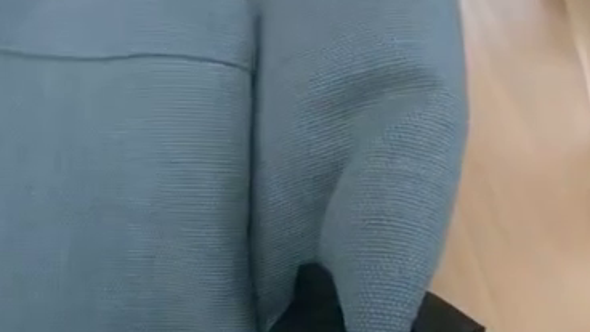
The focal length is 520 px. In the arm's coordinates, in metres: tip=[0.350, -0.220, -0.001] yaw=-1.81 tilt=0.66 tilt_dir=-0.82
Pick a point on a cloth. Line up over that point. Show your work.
Cloth: pixel (129, 108)
Where the gripper would land: (340, 303)
Offset right in the picture ≈ -0.047 m
Offset up in the picture ≈ 0.038 m
Picture right, in the arm's axes = (cos(yaw), sin(yaw)) = (cos(-1.81), sin(-1.81)) = (-0.237, -0.972)
Picture up, in the arm's axes = (-sin(yaw), cos(yaw)) = (0.972, -0.237)
Move = offset right × picture right + offset up × picture up = -0.047 × (-0.237, -0.972) + 0.038 × (0.972, -0.237) = (0.048, 0.037) m
Target = tip + move = (0.350, -0.220) + (0.048, 0.037) = (0.398, -0.183) m
Length of the move = √(0.048² + 0.037²) = 0.061 m
Lined up to begin with (within 0.02 m)? 0.061 ≥ 0.02, so no
